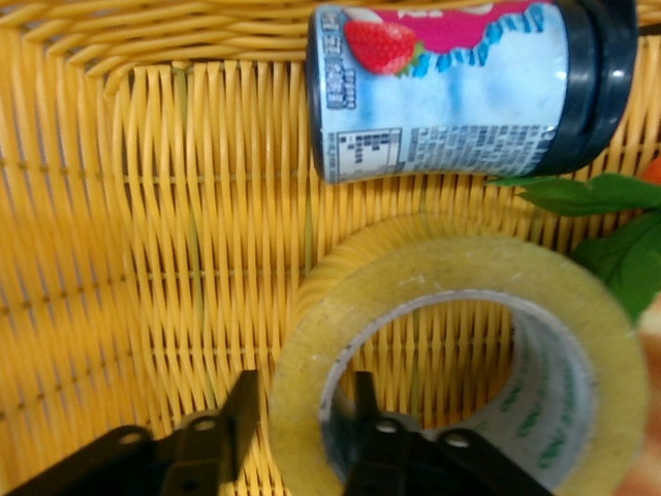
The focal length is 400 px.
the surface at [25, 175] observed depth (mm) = 123
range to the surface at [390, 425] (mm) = 116
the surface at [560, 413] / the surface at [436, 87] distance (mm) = 117
